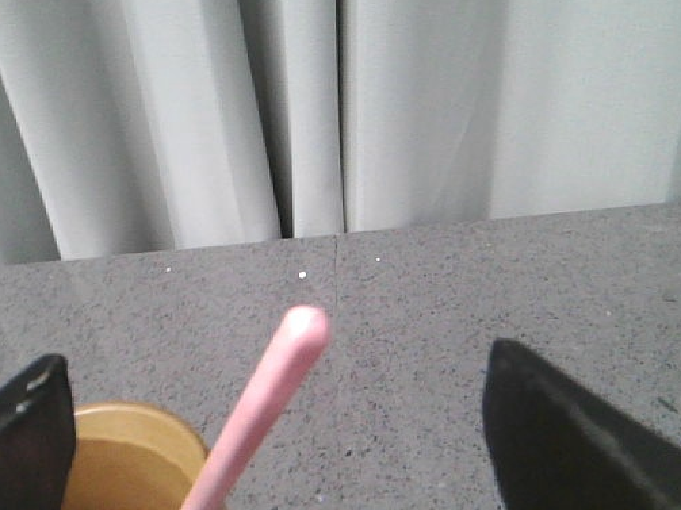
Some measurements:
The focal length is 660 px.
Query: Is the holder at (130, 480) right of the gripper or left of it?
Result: Left.
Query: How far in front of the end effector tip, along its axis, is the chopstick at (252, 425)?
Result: 0.014 m.
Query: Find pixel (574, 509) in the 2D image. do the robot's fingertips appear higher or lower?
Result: Higher.
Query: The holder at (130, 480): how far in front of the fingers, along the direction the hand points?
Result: 0.082 m.
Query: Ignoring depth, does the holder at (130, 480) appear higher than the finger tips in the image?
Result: No.
